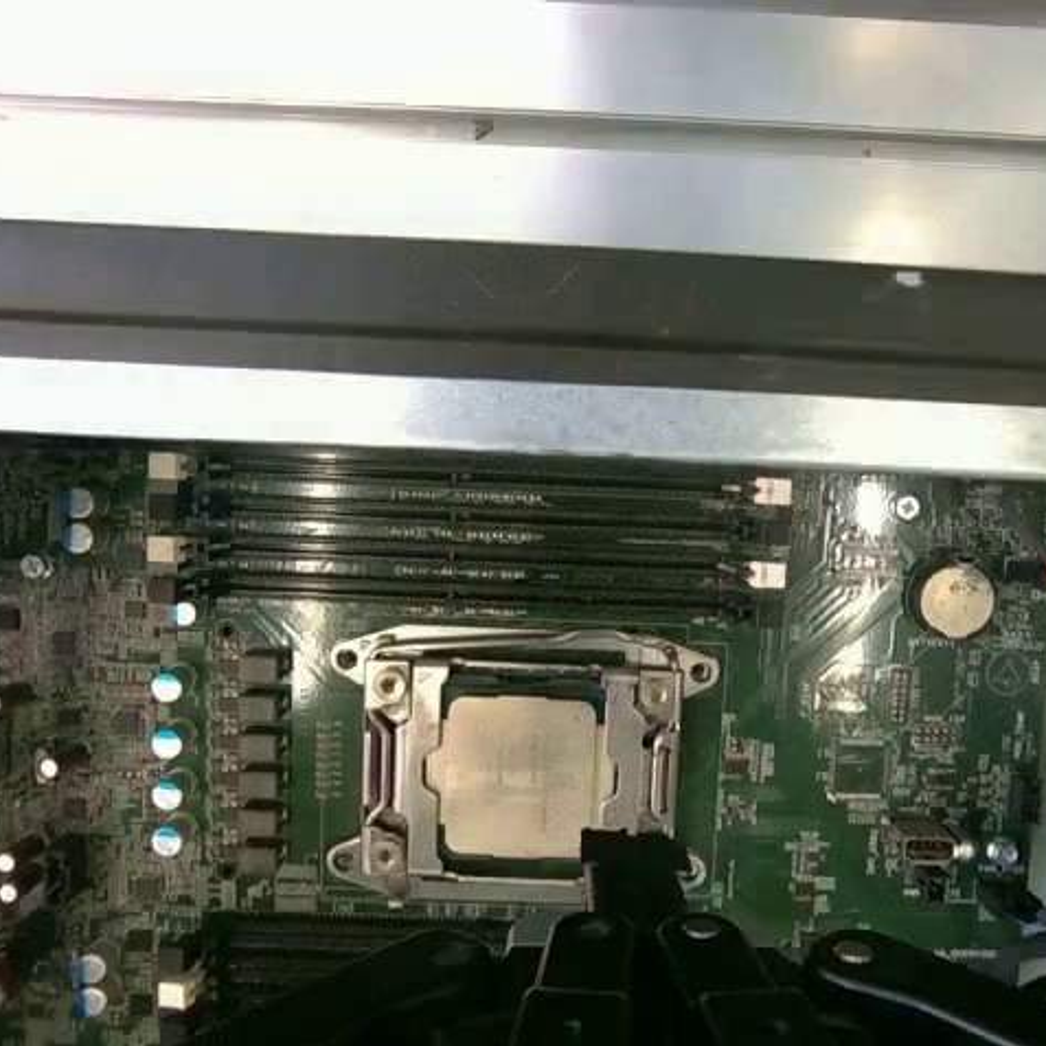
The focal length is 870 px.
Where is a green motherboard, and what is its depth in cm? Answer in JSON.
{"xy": [154, 608], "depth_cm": 22.9}
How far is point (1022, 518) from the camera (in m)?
0.235
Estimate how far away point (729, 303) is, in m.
0.079
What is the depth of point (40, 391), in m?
0.078
